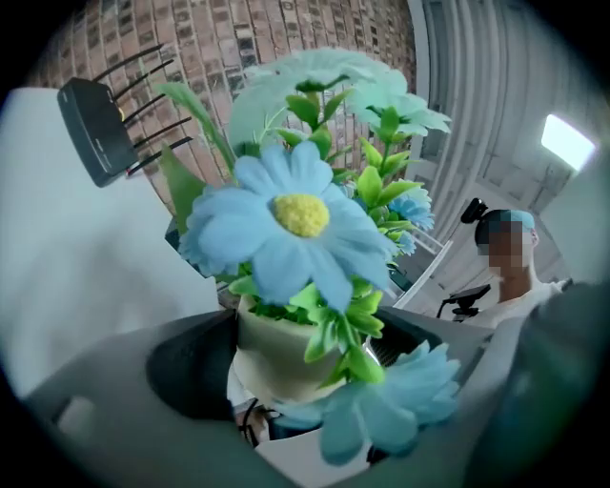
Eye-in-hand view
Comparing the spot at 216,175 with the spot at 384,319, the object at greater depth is the spot at 216,175.
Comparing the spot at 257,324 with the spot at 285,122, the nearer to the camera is the spot at 257,324.
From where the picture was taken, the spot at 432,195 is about 43.6 inches away.
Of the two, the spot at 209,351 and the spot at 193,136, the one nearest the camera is the spot at 209,351.
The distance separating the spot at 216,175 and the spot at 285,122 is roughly 12.9 inches.
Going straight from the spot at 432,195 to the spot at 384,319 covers 65.8 inches.
